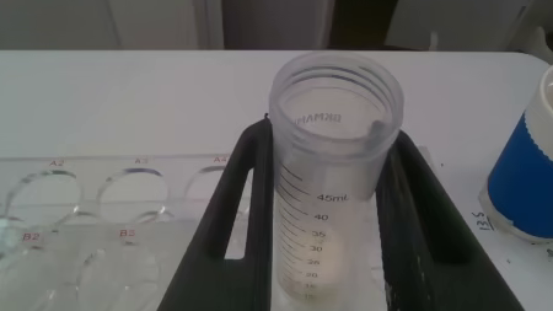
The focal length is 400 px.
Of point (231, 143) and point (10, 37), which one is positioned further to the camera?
point (10, 37)

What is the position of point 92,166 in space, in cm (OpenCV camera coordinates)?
(-11.6, 0.7, 25.5)

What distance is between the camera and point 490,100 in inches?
12.54

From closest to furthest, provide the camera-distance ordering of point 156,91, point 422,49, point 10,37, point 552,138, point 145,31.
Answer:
1. point 552,138
2. point 156,91
3. point 145,31
4. point 10,37
5. point 422,49

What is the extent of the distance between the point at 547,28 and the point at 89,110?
176.3 cm

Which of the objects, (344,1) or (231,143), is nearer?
(231,143)

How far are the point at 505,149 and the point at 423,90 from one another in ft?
0.320

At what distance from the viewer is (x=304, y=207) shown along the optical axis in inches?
4.62

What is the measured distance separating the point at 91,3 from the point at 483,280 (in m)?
1.183

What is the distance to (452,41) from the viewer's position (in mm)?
1364

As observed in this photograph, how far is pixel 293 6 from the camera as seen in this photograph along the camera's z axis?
97.0 centimetres

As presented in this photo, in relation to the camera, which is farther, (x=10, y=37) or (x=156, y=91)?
(x=10, y=37)

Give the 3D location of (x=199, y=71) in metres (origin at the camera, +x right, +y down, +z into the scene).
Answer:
(-0.060, -0.066, 0.316)

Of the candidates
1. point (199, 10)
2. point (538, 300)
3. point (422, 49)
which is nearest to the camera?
point (538, 300)

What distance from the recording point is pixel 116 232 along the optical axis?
0.716 feet

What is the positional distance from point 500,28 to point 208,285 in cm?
151.1

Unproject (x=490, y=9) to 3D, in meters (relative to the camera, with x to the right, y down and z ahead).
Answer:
(0.696, -0.474, 1.259)

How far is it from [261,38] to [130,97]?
870 millimetres

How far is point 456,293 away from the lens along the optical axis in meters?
0.070

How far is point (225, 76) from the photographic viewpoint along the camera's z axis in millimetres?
315

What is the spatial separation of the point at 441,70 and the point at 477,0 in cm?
112.5

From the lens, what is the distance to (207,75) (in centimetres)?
31.4

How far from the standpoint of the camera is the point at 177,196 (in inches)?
9.44
